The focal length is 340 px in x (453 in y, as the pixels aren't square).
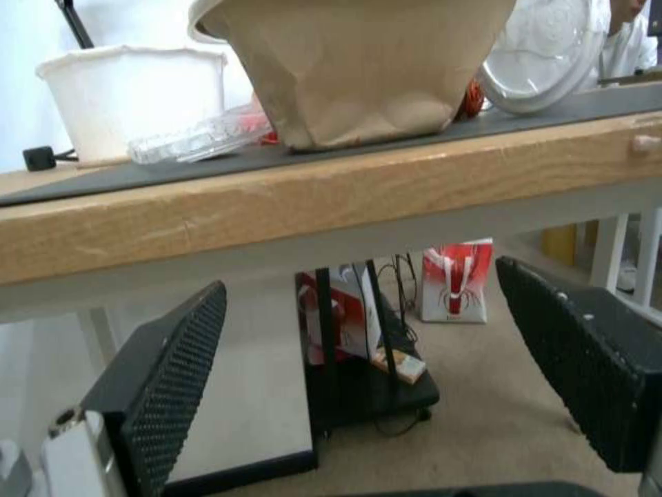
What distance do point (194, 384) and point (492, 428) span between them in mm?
1138

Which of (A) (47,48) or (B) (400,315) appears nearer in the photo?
(A) (47,48)

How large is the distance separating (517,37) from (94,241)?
0.28 m

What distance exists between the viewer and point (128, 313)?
826mm

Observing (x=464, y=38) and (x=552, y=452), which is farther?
(x=552, y=452)

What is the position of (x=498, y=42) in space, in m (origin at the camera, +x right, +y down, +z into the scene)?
(0.122, -0.119, 0.244)

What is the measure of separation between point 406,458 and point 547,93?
91.7cm

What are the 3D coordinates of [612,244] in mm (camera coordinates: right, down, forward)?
(689, -27, 819)

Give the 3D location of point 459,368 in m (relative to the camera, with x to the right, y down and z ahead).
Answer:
(0.486, 0.317, 1.281)

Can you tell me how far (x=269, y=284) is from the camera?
2.790 feet

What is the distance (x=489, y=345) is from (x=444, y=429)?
46.4 cm

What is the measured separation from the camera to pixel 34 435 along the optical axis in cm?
86.6

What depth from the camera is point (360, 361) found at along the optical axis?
124.6cm

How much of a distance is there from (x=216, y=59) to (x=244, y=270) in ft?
1.15

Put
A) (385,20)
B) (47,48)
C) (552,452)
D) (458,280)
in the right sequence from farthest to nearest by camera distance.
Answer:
1. (458,280)
2. (552,452)
3. (47,48)
4. (385,20)

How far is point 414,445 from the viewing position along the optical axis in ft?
3.33

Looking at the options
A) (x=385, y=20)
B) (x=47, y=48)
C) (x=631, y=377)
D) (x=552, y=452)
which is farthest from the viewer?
(x=552, y=452)

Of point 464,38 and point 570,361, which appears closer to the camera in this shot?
point 570,361

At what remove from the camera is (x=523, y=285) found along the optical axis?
10.0 cm

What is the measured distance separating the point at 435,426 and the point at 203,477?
71.0 cm

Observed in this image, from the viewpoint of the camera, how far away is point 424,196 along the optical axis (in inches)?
5.95

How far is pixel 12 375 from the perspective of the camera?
82.1 cm

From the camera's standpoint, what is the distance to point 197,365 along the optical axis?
105mm
